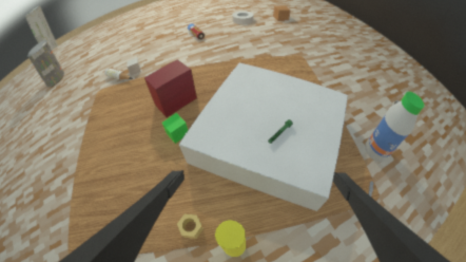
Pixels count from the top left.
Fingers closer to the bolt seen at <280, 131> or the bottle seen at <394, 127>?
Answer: The bolt
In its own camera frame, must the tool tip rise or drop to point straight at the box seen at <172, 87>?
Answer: Up
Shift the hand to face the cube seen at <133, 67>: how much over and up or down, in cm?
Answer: Left: 26 centimeters, up: 11 centimeters
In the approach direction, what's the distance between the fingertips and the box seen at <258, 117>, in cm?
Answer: 16 centimeters
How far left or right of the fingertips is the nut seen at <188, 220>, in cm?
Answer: Left: 8 centimeters
